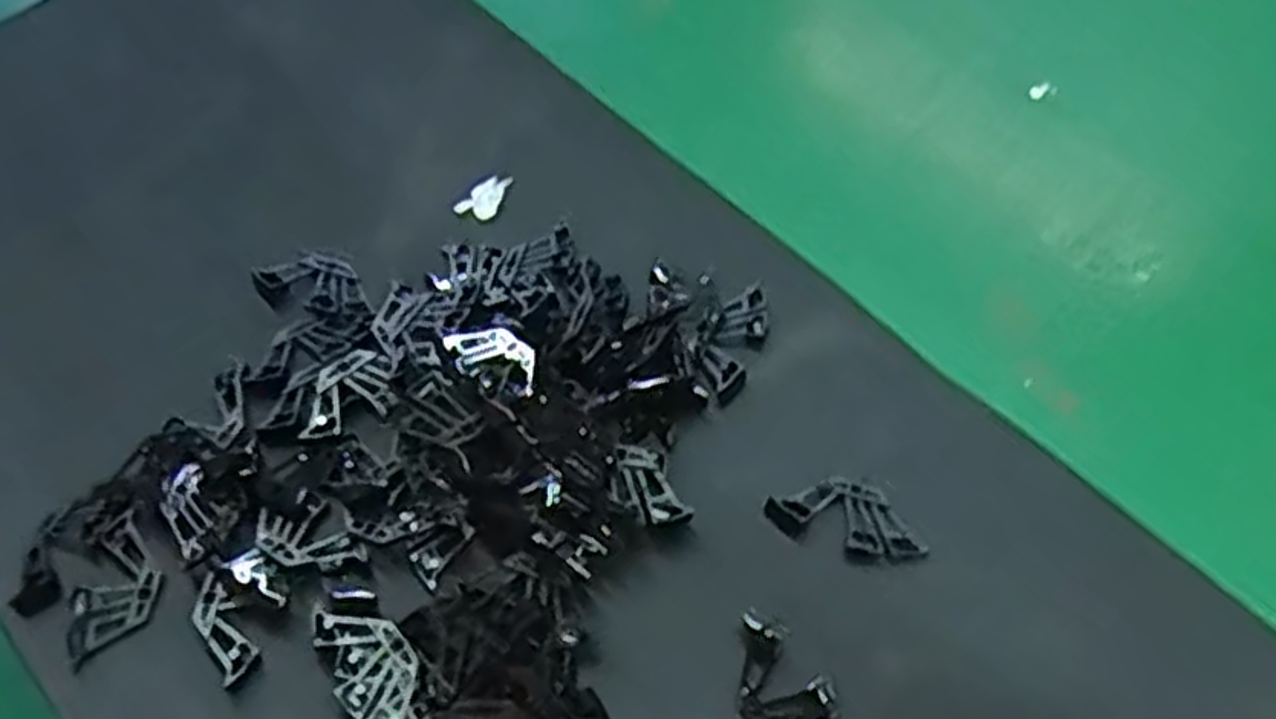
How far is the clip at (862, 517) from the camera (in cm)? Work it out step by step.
Endpoints: (769, 496), (927, 554)
True size ≈ 5.7 cm
Size in the image = √((927 - 769)² + (554 - 496)²) = 168 px
Focal length ≈ 1030 px
Distance from the camera = focal length × true size / size in the image = 1030 × 5.7 / 168 = 34.9 cm
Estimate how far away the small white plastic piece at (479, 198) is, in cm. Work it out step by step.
Endpoints: (453, 212), (513, 178)
True size ≈ 2.8 cm
Size in the image = √((513 - 453)² + (212 - 178)²) = 69 px
Distance from the camera = focal length × true size / size in the image = 1030 × 2.8 / 69 = 41.8 cm
